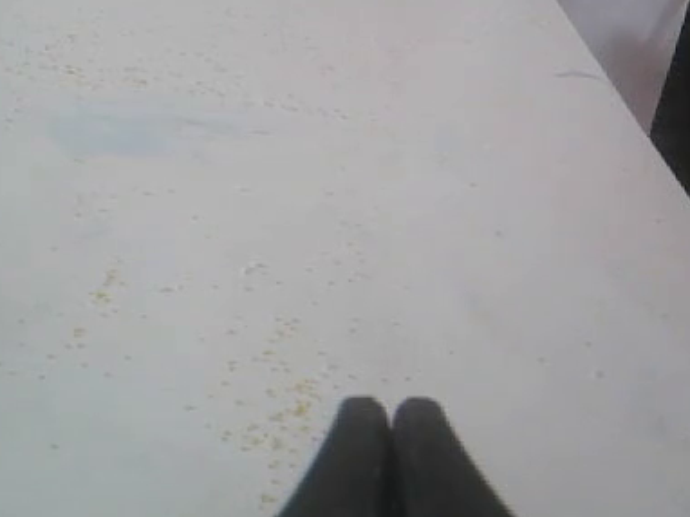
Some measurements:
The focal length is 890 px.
How far is the point at (x=535, y=109) beyond the point at (x=100, y=187) as seen from the camera?
(A) 264 mm
(B) 93 mm
(C) 131 mm
(D) 186 mm
Answer: C
What's the range from the camera to the point at (x=640, y=366)?
(A) 384 mm
(B) 203 mm
(C) 108 mm
Answer: A
Using depth, how far is the point at (x=640, y=366) from the point at (x=535, y=109)?
(A) 231 mm
(B) 111 mm
Answer: A
Please compare the point at (x=566, y=273) and the point at (x=136, y=324) and say which is nearer to the camera.
(A) the point at (x=136, y=324)
(B) the point at (x=566, y=273)
Answer: A
